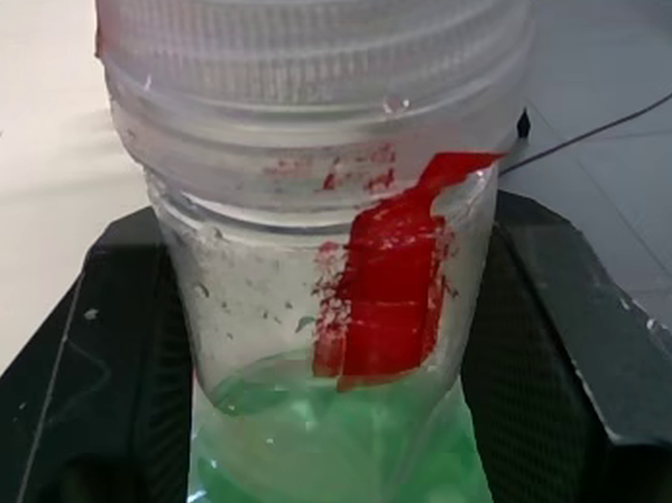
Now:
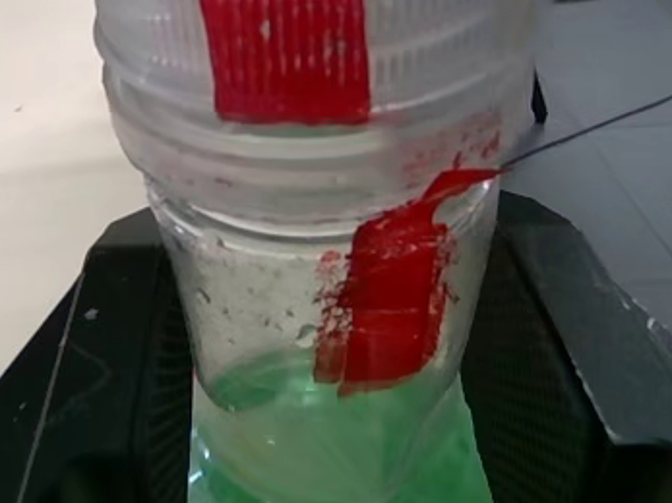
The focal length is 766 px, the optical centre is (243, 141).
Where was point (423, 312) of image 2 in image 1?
on the gripper
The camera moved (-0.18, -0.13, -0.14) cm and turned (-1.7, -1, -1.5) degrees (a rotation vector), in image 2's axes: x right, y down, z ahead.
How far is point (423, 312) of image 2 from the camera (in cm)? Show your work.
In image 1: it moves with the camera, so can't triangulate
Depth ≈ 6.5 cm
